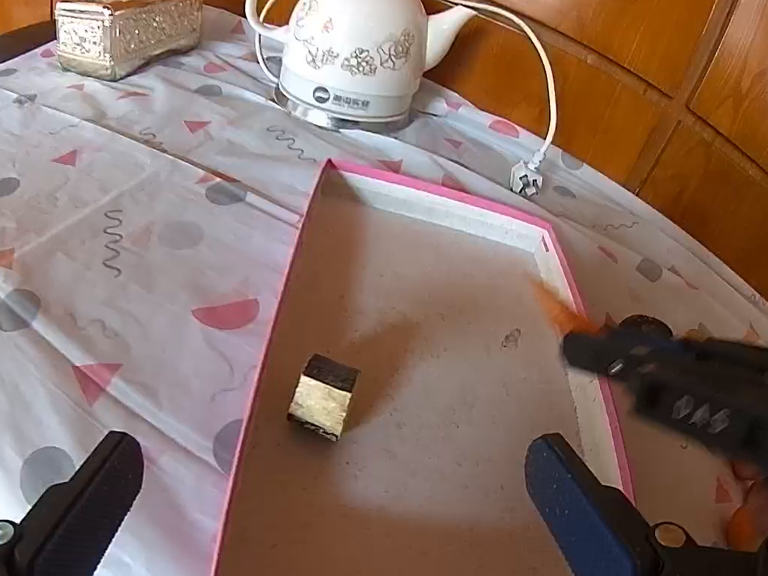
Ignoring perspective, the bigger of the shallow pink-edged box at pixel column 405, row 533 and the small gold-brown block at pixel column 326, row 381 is the shallow pink-edged box.
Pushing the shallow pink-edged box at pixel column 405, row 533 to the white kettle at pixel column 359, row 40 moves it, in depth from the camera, farther
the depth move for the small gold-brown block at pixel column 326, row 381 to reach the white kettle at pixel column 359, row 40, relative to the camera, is farther
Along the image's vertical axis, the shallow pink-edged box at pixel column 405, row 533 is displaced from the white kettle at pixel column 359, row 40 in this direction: down.
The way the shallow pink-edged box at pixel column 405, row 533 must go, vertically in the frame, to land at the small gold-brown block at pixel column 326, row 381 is up.
